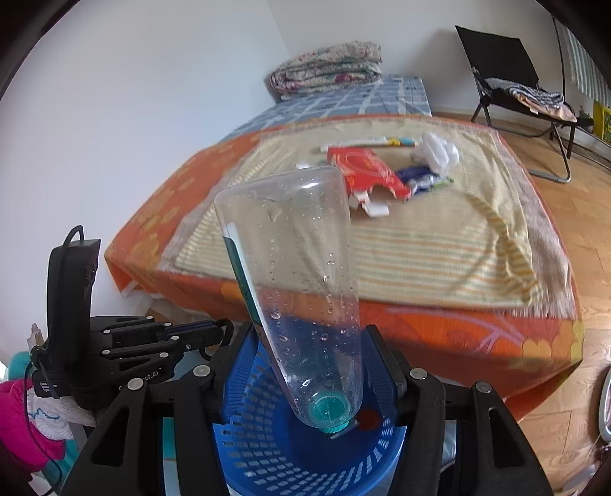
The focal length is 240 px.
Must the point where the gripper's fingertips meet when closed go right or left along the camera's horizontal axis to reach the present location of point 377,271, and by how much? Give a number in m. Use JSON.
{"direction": "right", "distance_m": 0.065}

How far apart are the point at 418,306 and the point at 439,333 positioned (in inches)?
1.18

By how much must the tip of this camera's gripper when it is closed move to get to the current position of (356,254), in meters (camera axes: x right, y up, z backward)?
(0.049, 0.046, -0.102)

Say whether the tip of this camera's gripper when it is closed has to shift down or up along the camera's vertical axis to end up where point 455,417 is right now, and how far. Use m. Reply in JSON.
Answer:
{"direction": "down", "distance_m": 0.020}

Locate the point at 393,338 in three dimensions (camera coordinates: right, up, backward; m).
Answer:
(0.072, -0.061, -0.177)

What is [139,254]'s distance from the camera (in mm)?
412

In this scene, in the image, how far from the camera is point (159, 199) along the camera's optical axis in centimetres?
60.6

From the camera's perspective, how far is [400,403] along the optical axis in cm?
6.6

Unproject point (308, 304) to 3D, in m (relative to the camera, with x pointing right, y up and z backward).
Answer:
(0.001, -0.017, -0.100)

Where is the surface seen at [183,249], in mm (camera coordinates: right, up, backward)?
(-189, 23, -327)

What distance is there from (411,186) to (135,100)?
92.3cm

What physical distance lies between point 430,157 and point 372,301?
186mm

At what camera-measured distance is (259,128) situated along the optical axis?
80.8 cm

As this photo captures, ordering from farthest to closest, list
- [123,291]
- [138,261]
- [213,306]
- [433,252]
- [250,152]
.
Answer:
[123,291] → [250,152] → [138,261] → [213,306] → [433,252]

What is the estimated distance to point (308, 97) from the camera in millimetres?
1038

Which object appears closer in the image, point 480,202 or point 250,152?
point 480,202

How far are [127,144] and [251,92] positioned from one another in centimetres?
75.1

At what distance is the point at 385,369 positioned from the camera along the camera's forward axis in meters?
0.082

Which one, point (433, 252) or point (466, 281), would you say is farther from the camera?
point (433, 252)

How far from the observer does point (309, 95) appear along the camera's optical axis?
43.07 inches

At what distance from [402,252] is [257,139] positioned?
598 mm

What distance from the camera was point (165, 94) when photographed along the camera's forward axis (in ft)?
2.001

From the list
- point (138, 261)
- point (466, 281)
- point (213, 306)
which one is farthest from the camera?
point (138, 261)

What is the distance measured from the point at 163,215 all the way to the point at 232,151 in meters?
0.288

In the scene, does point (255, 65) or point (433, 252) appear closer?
point (433, 252)

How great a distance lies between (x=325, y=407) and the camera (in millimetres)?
116

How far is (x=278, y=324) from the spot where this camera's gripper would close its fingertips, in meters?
0.033
